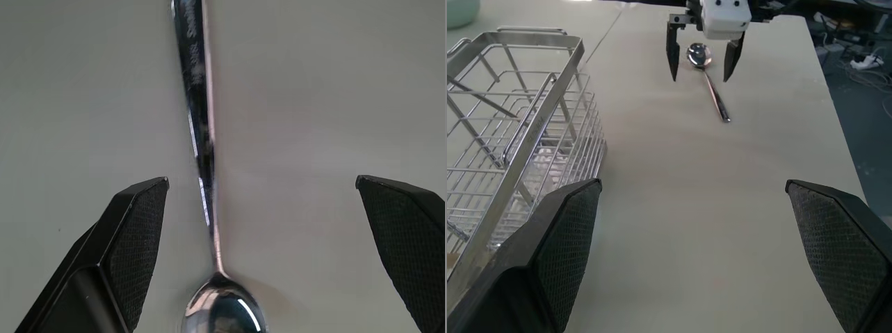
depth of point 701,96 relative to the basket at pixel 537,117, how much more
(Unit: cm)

21.9 cm

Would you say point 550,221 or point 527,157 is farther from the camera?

point 527,157

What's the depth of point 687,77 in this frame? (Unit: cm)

42.1 cm

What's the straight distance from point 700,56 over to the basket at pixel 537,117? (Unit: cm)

32.4 cm

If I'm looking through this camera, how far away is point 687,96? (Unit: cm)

39.5 cm

